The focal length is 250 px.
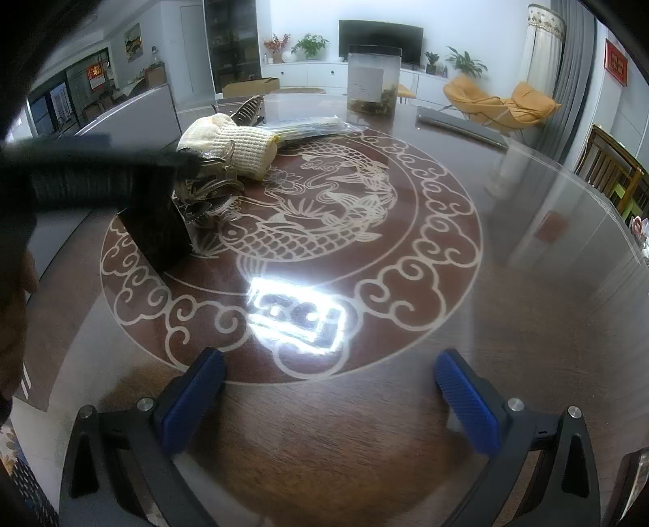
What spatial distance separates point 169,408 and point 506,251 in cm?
25.9

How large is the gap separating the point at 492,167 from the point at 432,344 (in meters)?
0.313

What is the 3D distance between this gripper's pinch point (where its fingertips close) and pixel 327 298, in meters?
0.040

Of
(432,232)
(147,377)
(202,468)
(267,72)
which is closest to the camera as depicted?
(202,468)

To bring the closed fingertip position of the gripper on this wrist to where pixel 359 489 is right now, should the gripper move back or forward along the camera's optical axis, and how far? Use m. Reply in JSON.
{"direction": "back", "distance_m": 0.037}

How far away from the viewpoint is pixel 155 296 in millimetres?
161

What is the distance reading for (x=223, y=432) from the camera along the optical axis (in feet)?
0.360

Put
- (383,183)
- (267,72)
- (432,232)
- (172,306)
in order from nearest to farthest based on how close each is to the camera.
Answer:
(172,306), (432,232), (383,183), (267,72)

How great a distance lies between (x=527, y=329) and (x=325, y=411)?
15.6 centimetres

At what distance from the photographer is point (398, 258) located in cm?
18.0

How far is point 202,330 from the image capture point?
0.146 metres

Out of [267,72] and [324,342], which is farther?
[267,72]

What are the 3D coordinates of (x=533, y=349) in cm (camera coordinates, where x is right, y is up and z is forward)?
(15.1, -5.1, 13.1)

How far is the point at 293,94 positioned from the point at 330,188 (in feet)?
1.489

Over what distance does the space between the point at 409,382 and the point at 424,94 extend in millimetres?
3070

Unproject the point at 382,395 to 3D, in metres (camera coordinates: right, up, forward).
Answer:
(0.030, -0.063, 0.124)

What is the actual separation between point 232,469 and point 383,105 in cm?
53.8

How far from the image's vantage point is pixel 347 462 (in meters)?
0.102

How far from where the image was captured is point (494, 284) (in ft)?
0.542

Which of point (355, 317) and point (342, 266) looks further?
point (342, 266)

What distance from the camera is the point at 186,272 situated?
0.174 metres

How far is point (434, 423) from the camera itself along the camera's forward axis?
111 millimetres

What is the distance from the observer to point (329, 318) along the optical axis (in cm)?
15.2

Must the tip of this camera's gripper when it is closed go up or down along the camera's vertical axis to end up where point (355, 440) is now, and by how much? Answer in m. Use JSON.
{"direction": "down", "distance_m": 0.046}

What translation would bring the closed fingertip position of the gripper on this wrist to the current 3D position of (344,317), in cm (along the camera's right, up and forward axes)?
(1.0, 1.3, 2.3)

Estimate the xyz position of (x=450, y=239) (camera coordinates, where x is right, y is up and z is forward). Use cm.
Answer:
(10.5, 3.4, 19.3)

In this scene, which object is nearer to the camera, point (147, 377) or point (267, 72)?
point (147, 377)
